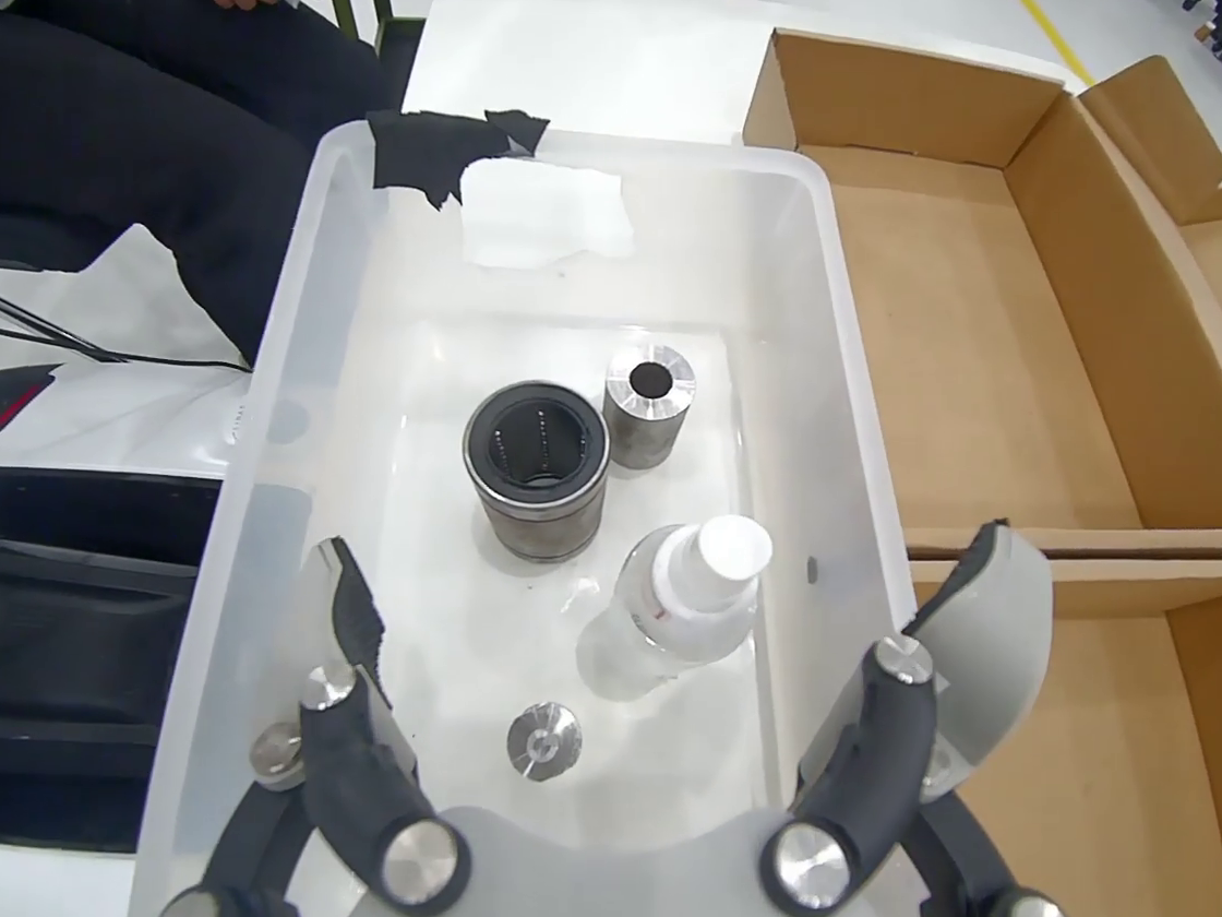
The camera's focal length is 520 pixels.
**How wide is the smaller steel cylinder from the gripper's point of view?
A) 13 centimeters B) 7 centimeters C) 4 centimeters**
C)

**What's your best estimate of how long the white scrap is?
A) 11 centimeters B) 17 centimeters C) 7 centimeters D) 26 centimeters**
C)

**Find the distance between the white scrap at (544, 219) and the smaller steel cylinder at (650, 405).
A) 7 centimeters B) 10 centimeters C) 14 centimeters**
B)

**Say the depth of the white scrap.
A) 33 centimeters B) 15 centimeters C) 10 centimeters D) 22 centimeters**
D)

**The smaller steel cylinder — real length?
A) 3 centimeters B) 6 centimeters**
B)

